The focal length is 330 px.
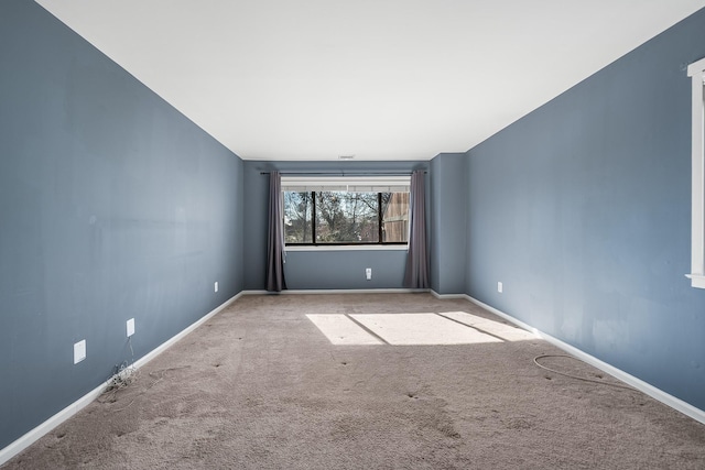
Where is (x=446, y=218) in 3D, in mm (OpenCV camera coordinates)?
(1462, -256, 5066)

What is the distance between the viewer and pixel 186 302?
342 centimetres

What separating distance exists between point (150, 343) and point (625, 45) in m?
4.18

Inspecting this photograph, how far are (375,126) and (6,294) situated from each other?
330cm

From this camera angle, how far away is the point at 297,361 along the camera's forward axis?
2674 millimetres

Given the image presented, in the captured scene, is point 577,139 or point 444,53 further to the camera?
point 577,139

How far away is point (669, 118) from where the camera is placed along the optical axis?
1.99 meters

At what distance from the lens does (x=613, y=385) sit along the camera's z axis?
7.34ft

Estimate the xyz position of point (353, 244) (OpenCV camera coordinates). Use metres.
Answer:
(0.01, 0.17, 5.70)

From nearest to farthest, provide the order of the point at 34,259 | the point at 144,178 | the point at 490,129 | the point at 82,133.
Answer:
the point at 34,259 < the point at 82,133 < the point at 144,178 < the point at 490,129

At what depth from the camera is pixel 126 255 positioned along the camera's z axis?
96.1 inches

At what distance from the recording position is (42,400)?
1.73m

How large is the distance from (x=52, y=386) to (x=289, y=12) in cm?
246

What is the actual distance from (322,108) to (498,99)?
1.67 m

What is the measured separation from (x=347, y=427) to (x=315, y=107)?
2.70m

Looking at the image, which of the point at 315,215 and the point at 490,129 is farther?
the point at 315,215

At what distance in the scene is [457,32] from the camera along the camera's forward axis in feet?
6.61

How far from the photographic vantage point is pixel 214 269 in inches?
165

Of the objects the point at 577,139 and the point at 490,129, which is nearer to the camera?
the point at 577,139

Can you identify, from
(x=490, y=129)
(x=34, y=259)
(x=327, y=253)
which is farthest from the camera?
(x=327, y=253)

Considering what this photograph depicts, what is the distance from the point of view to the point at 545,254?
10.5ft

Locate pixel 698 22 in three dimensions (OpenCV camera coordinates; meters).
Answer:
(1.95, -1.20, 1.84)

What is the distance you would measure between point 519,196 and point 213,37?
128 inches
